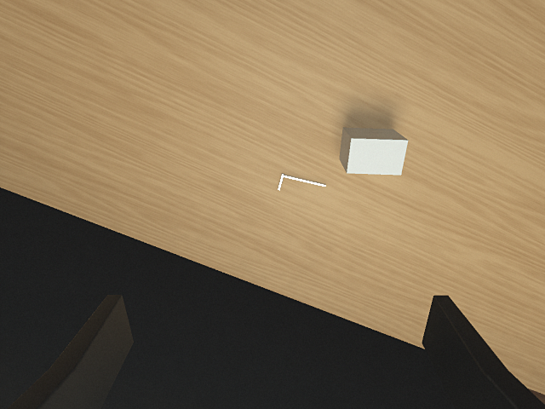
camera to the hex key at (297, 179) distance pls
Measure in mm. approx. 417 millimeters
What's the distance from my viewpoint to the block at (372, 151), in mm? approx. 350 millimeters
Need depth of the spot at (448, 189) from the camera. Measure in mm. approx. 422 millimeters
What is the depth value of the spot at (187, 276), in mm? approx. 827 millimeters
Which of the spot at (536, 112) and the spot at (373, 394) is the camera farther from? the spot at (373, 394)
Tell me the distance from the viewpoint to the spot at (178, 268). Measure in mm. approx. 836 millimeters
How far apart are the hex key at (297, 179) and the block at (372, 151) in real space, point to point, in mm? approx. 103 millimeters
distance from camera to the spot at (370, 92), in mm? approx. 374 millimeters
